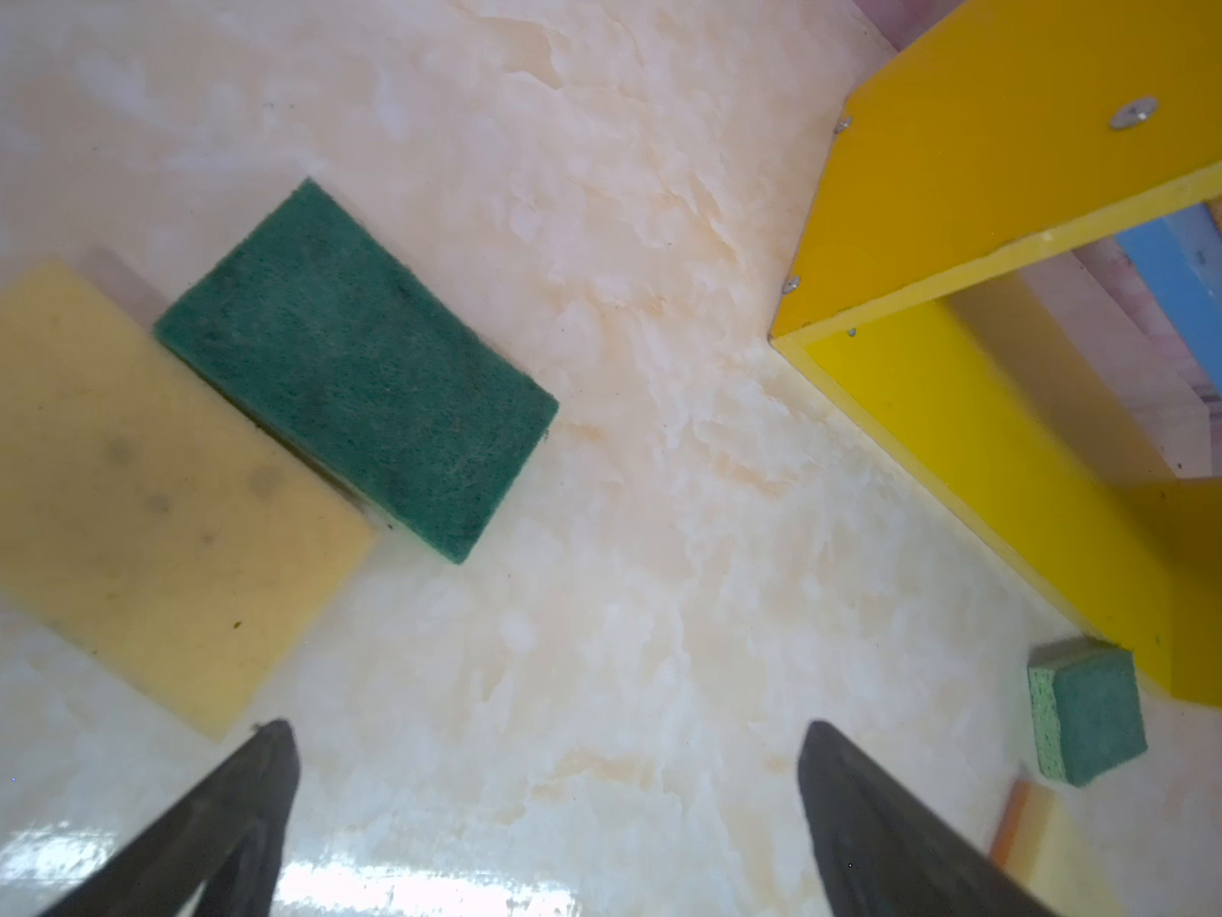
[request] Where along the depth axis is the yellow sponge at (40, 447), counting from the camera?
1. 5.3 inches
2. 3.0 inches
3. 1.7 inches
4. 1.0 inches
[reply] 1.
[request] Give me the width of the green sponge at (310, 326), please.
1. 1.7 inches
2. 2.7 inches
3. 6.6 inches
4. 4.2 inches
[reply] 2.
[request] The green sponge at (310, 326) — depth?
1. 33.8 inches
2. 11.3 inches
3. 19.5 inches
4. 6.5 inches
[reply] 4.
